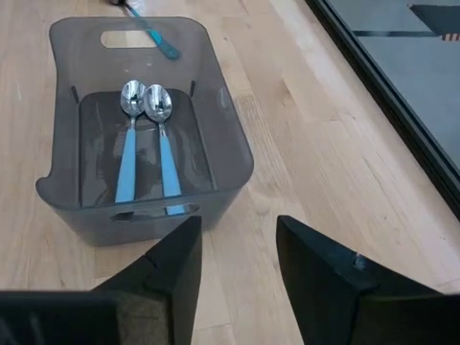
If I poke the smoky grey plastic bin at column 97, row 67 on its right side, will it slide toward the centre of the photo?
no
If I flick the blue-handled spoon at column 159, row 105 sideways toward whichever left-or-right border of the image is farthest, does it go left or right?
right
